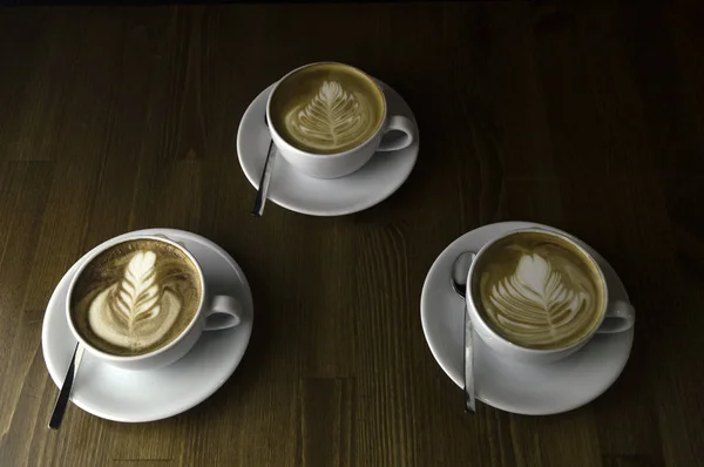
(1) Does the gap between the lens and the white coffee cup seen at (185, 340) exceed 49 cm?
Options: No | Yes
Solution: Yes
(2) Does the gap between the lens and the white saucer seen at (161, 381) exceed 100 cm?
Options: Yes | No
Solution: No
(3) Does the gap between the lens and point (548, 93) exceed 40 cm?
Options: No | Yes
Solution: Yes
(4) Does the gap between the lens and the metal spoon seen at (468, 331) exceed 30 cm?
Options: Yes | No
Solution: Yes
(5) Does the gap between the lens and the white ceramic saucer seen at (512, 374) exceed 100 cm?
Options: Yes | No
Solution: No
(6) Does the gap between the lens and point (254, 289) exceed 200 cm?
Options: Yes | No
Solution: No
